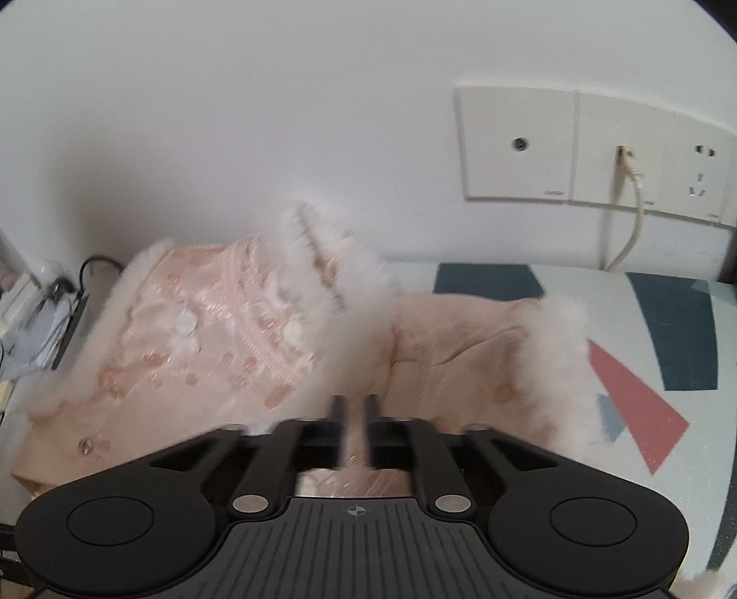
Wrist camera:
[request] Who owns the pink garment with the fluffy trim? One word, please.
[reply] Unknown
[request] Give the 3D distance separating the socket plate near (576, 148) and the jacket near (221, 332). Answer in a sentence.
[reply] As the crow flies, the socket plate near (576, 148) to the jacket near (221, 332) is 30.8 centimetres.
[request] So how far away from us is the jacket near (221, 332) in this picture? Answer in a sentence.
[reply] Measured from the camera, the jacket near (221, 332) is 26.3 centimetres away.
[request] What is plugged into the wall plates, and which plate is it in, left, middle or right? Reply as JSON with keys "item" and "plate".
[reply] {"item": "white cable", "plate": "middle"}
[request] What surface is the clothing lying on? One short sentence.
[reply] It's lying on a white sheet with a dark grey and red geometric pattern, up against a white wall.
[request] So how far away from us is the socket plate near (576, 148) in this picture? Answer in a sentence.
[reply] Looking through the camera, the socket plate near (576, 148) is about 18.7 centimetres away.
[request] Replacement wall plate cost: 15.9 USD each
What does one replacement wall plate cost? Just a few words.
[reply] 15.9 USD each
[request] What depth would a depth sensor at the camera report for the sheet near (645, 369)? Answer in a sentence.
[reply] In camera coordinates, the sheet near (645, 369) has a depth of 17.7 centimetres.
